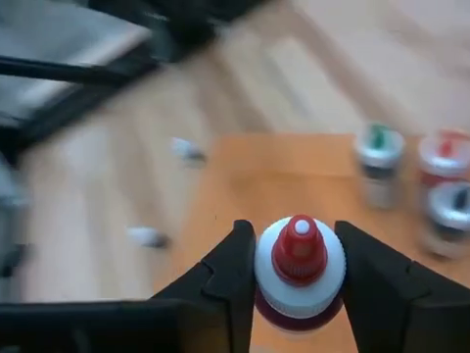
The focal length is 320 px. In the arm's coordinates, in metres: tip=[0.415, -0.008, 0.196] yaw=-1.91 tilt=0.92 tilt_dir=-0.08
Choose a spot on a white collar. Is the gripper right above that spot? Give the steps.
White collar: pixel (301, 296)
Where the gripper would land: (294, 232)
Error right in the image: about 0.004 m
Error up in the image: about -0.023 m
Image right, in the arm's axes = (cos(yaw), sin(yaw)) = (cos(-1.91), sin(-1.91)) = (-0.333, -0.943)
Image up, in the arm's axes = (-sin(yaw), cos(yaw)) = (0.943, -0.333)
Move = error right * image right + error up * image up = 0.004 * (-0.333, -0.943) + (-0.023) * (0.943, -0.333) = (-0.023, 0.004) m
New position = tip + move = (0.415, -0.008) + (-0.023, 0.004) = (0.392, -0.004) m
Length of the move = sqrt((-0.023)^2 + 0.004^2) = 0.023 m
Lined up (within 0.02 m)? 0.023 >= 0.02, so no
